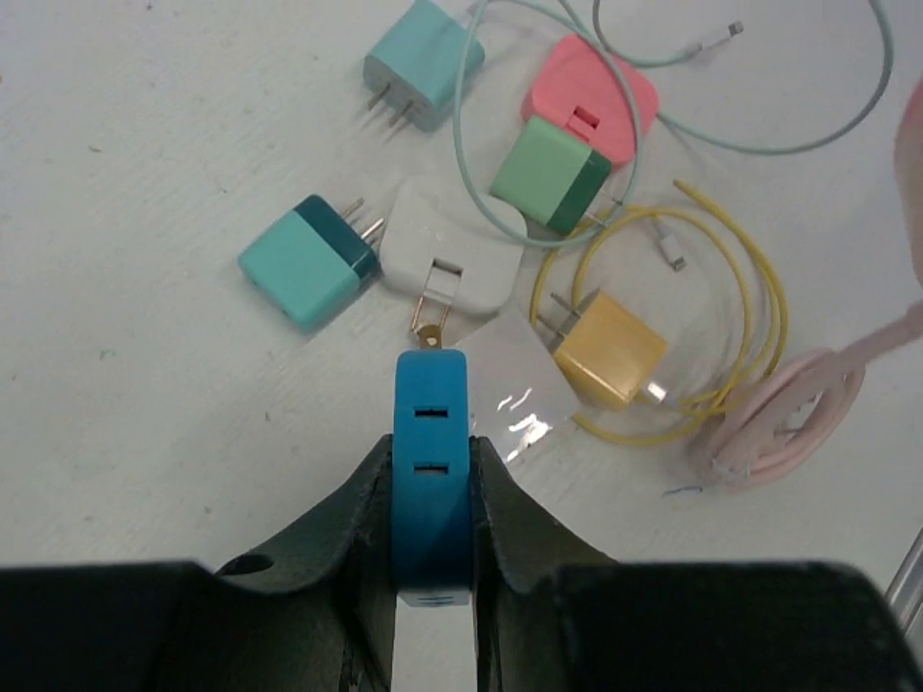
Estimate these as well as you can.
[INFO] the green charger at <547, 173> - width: 4.4 centimetres
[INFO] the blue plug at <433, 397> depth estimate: 12.4 centimetres
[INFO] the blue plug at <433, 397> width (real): 1.6 centimetres
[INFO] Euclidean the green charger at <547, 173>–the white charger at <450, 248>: 5.7 centimetres
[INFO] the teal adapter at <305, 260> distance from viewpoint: 23.2 centimetres
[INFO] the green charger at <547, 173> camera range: 26.0 centimetres
